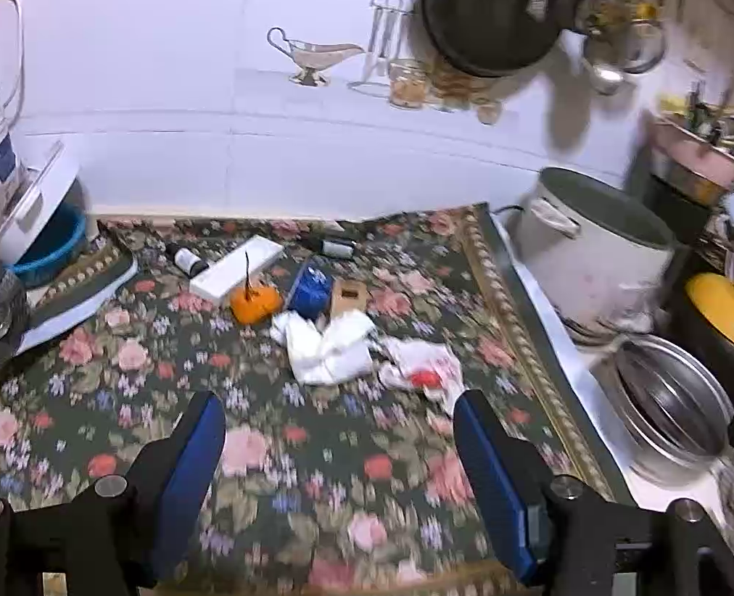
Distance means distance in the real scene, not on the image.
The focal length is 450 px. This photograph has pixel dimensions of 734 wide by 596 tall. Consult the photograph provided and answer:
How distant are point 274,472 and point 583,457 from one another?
344mm

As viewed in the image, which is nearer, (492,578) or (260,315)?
(492,578)

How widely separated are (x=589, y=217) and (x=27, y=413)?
697 mm

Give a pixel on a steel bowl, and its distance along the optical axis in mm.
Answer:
[673, 407], 495 mm

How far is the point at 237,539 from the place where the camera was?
0.32 m

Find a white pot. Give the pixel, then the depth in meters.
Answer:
[593,262], 0.534 meters

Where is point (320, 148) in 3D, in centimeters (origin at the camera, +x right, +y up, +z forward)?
(-6.5, 21.7, 61.8)

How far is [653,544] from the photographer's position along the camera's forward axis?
5.9 cm

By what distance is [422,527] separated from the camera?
35.9cm

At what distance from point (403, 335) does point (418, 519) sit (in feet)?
0.82

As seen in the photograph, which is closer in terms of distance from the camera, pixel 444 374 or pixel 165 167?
pixel 444 374

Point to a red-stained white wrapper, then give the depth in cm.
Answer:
[423, 370], 46.4 cm

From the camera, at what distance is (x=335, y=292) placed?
0.51 metres

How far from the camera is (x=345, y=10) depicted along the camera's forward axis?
0.50 metres

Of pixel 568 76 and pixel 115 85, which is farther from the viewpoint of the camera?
pixel 568 76

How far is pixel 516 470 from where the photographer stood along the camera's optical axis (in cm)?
8.4

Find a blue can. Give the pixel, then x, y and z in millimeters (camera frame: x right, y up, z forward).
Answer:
[308, 288], at (-67, 11, 512)

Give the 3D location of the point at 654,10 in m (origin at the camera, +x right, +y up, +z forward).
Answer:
(0.446, 0.426, 0.462)

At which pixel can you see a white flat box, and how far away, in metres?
[238,269], 0.578 metres

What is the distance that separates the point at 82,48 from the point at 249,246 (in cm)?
38.2

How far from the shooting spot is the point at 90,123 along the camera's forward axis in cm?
50.5

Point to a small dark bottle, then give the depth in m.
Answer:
(336, 247), 0.655 m

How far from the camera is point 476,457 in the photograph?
0.10m
